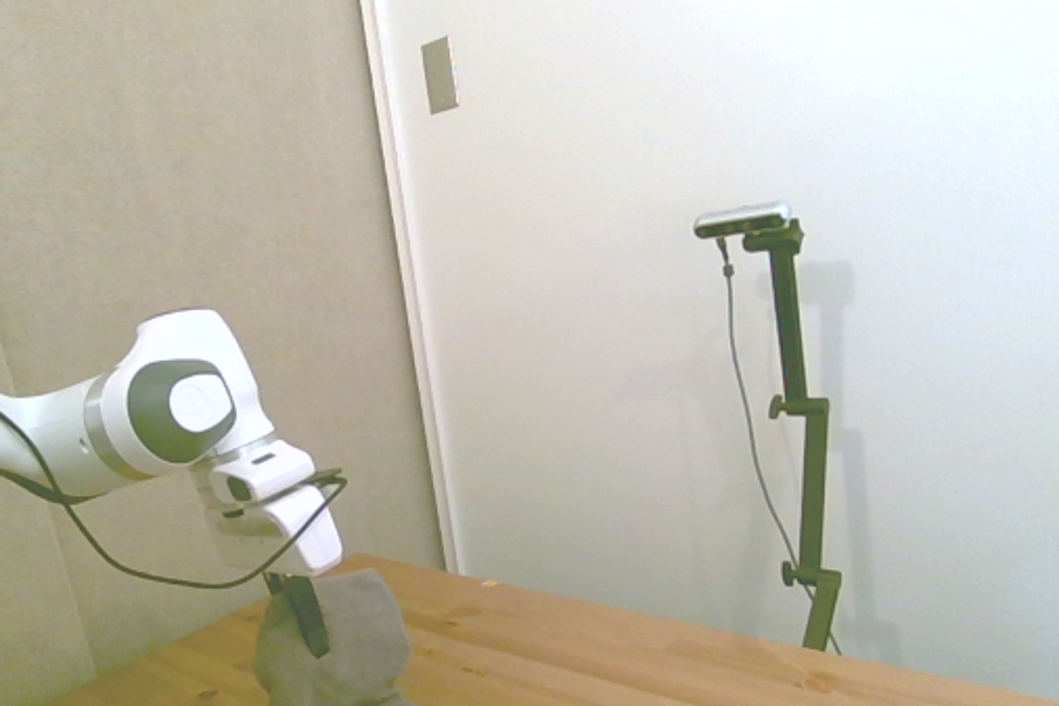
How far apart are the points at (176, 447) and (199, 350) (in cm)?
10.3
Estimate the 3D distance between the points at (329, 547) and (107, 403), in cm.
21.6
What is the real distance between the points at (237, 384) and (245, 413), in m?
0.027
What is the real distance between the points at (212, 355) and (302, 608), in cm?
25.5
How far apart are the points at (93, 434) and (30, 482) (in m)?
0.088
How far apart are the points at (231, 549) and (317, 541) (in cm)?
16.7
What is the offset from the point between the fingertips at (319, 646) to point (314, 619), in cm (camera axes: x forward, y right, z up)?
-1.7, -0.1, 3.0
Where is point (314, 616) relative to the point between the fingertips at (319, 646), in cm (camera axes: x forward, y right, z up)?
-1.7, -0.1, 3.2
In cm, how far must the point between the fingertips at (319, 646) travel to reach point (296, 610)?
5.0
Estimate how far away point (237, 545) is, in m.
0.830
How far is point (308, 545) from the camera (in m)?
0.720
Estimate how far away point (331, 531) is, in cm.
73.5
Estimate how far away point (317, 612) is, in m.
0.816
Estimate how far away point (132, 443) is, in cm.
64.7
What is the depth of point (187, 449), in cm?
66.8
